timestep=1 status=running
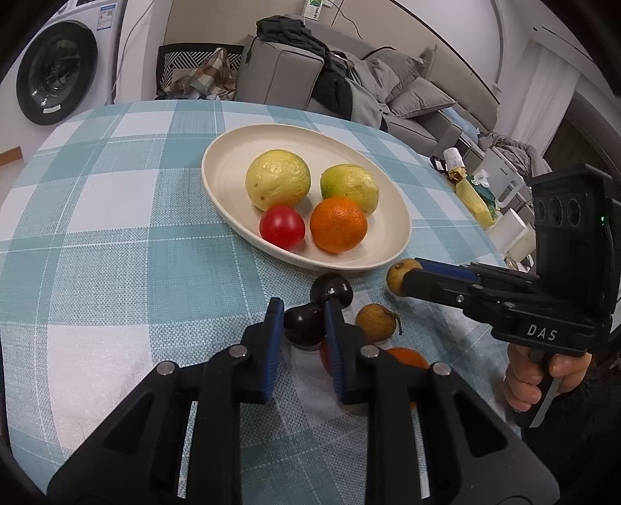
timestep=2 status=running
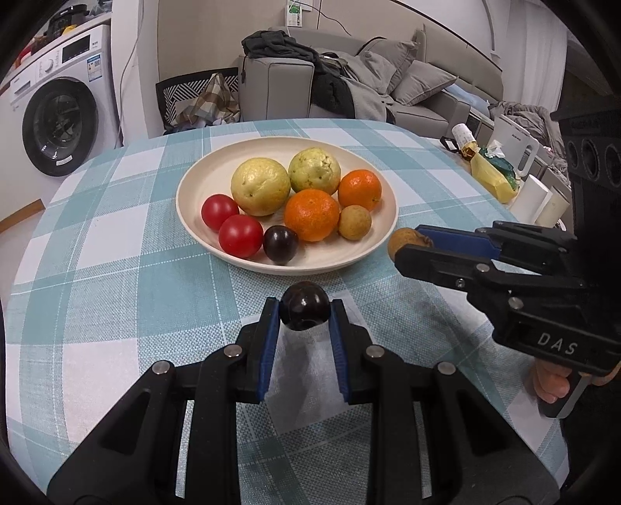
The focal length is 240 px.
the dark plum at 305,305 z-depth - 4.4 inches.
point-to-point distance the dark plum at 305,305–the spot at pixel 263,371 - 1.7 inches.
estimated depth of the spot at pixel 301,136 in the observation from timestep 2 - 13.6 inches.
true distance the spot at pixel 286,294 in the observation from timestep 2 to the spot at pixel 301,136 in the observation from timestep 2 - 11.7 inches.
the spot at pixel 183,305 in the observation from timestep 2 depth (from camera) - 5.6 inches.
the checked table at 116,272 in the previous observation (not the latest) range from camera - 4.6 inches.
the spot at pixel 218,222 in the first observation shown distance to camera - 6.7 inches.
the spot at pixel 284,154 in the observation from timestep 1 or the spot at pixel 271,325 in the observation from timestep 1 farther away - The spot at pixel 284,154 in the observation from timestep 1.
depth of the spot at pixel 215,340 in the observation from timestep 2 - 5.1 inches.
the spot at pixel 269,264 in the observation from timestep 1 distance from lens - 6.4 inches.
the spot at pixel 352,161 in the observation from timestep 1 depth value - 10.7 inches.
